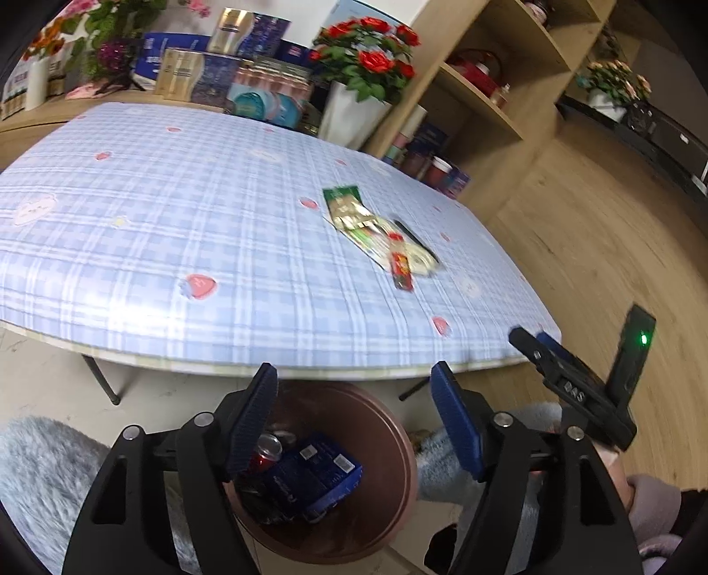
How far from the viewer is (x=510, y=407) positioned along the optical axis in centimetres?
73.9

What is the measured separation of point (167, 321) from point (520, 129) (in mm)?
1060

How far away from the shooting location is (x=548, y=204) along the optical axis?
2.333 ft

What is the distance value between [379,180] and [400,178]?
14.5 cm

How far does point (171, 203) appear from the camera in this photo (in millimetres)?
229

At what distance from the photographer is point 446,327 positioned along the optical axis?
0.308 meters

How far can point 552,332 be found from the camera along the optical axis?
1.698 feet

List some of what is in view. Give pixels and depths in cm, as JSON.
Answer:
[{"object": "table", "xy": [177, 222], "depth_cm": 21.8}, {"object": "brown bin", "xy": [399, 446], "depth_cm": 34.7}]

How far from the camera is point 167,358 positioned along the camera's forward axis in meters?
0.160

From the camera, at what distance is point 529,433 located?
6.3cm

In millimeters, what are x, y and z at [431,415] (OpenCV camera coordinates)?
(260, 399, 808)

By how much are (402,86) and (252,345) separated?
0.758 metres

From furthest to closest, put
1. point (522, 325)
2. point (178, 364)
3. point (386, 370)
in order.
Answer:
point (522, 325) → point (386, 370) → point (178, 364)

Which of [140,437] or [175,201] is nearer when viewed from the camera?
[140,437]

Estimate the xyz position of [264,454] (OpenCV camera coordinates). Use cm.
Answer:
(-14.7, 27.1, 38.5)

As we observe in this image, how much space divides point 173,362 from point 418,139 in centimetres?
106.1

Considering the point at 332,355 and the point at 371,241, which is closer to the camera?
the point at 332,355

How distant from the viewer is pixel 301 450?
435mm
